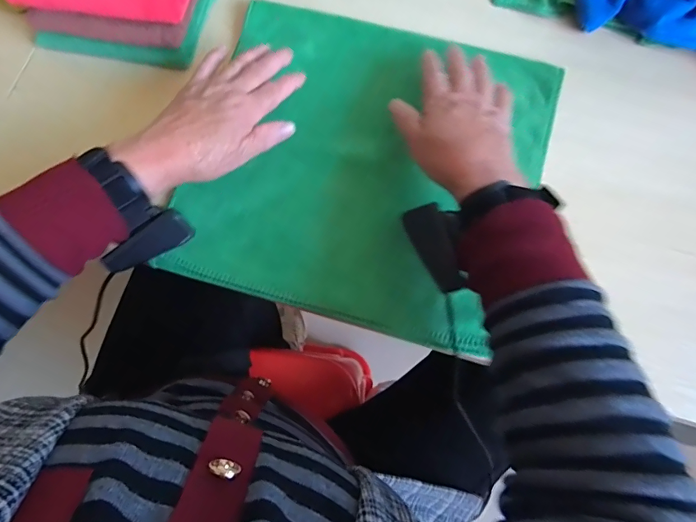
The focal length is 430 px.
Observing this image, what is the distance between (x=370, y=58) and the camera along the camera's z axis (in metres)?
0.455

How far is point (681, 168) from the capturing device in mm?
471

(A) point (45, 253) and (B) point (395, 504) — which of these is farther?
(A) point (45, 253)

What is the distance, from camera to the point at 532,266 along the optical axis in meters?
0.285

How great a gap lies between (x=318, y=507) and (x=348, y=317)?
7.06 inches

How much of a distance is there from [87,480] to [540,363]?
0.785 ft

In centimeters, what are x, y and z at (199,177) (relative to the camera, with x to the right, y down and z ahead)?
(-12.4, -6.9, 34.8)

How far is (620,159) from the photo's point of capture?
49.8cm

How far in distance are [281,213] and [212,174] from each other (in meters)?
0.074

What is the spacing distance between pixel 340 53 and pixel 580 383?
38.0 cm

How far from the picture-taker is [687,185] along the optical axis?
0.465 m

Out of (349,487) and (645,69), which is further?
(645,69)

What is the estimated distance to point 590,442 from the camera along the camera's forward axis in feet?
0.748

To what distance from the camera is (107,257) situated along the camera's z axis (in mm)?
327

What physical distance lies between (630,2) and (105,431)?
61.6 centimetres

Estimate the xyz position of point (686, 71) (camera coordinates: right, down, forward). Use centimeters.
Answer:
(35.8, -20.3, 49.0)

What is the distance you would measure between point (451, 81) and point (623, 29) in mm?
251

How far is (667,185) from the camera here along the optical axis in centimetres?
47.2

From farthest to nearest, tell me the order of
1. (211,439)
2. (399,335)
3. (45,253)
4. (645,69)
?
(645,69) → (399,335) → (45,253) → (211,439)

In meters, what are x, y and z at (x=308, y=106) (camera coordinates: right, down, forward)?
(-0.042, -0.157, 0.436)

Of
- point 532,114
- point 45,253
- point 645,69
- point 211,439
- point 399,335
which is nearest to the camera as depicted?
point 211,439

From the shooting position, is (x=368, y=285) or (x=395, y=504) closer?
(x=395, y=504)

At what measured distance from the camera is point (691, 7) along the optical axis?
47.8 cm
